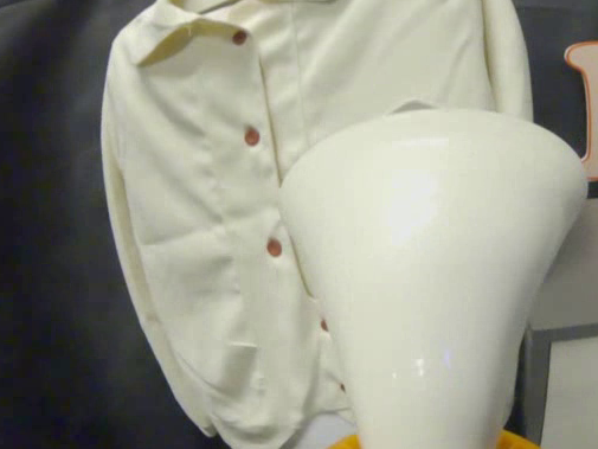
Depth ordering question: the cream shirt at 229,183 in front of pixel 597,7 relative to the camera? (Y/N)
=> Y
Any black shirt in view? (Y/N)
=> N
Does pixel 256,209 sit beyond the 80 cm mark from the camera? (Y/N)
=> N
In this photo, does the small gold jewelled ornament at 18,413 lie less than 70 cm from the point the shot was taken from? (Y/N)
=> no small gold jewelled ornament visible
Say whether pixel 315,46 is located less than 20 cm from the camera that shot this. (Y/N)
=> N
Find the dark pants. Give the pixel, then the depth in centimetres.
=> no dark pants visible
